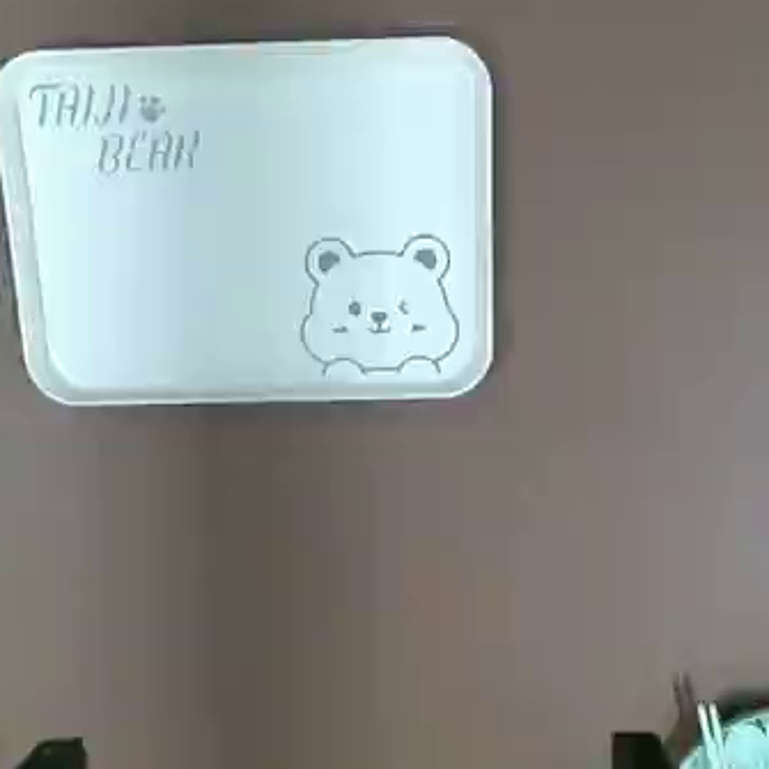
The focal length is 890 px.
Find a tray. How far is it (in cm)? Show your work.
Pixel: (244, 219)
Edge pixels: (9, 231), (493, 216)
Span in pixels = sqrt((493 - 9)^2 + (231 - 216)^2) = 484 px
Actual span ≈ 31.1 cm
Depth = focal length * actual span / span in pixels = 890 * 31.1 / 484 = 57.2 cm
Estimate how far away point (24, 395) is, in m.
0.60
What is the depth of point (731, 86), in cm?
53.7
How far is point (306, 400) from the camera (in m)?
0.59
